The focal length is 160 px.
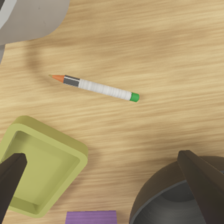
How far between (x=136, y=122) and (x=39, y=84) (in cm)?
10.6

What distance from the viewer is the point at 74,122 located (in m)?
0.17

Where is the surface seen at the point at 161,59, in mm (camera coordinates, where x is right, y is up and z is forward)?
(44, 47, 151)

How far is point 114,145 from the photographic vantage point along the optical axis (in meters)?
0.19

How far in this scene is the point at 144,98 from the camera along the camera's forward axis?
6.59 inches

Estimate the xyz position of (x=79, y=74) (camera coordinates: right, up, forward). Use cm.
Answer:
(-3.0, 3.5, 15.1)

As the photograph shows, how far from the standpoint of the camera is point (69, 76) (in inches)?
5.72

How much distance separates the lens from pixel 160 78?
6.26 inches

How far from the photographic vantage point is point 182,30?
5.58 inches

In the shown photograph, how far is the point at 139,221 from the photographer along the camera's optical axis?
0.21 metres

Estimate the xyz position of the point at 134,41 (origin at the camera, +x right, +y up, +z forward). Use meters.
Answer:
(0.019, 0.060, 0.142)

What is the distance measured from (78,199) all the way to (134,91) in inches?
6.83

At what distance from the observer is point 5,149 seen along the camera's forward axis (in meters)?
0.16

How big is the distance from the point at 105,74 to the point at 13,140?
124 millimetres

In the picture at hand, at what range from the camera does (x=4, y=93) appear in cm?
15.3
